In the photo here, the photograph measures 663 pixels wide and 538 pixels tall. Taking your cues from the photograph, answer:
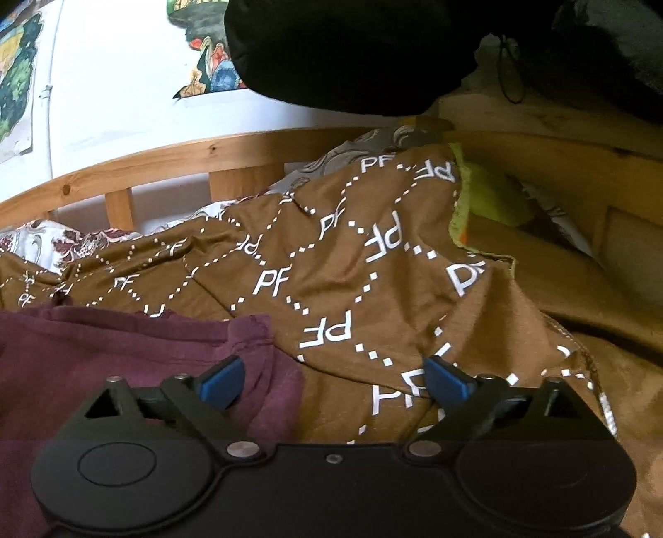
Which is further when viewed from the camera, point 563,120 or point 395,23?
point 563,120

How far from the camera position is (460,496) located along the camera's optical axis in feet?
0.134

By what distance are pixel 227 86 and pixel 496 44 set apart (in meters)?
0.426

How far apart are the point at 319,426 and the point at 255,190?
39.5cm

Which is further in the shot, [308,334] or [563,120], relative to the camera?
[563,120]

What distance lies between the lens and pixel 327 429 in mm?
145

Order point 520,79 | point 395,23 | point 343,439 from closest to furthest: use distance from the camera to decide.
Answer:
1. point 343,439
2. point 395,23
3. point 520,79

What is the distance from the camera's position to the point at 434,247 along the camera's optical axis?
0.181 m

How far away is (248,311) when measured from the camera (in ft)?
0.725

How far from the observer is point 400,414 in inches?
5.31

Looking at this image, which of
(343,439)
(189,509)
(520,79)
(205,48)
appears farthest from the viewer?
(205,48)

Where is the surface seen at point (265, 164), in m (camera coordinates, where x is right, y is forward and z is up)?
(-0.108, 0.444, 0.185)

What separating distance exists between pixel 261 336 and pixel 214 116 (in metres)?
0.440

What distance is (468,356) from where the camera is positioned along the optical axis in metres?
0.135

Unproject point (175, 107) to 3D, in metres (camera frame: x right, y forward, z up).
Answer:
(-0.279, 0.422, 0.309)

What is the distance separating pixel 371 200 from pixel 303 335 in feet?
0.391

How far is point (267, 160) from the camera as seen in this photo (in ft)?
1.446

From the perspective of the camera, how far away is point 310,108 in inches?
18.75

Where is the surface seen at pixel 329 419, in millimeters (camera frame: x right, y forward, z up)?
(-3, 150, -70)

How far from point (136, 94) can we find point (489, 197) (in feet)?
1.895

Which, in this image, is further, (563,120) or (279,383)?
(563,120)

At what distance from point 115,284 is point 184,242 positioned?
0.304 feet

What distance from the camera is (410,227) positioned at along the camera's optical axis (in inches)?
7.53
